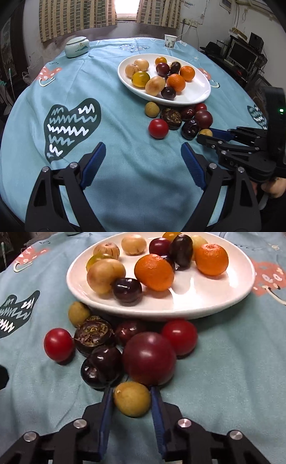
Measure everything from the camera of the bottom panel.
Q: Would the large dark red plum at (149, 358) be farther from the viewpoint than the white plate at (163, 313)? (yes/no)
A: No
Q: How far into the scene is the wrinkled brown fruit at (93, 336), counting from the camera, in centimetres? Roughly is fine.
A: About 15 cm
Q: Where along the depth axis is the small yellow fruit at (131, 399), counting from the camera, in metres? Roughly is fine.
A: About 0.11 m
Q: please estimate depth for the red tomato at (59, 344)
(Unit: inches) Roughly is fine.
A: About 6 in
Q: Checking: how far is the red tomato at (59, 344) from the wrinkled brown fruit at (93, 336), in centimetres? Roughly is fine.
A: About 3 cm
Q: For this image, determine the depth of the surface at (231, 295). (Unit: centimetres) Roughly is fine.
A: About 17 cm
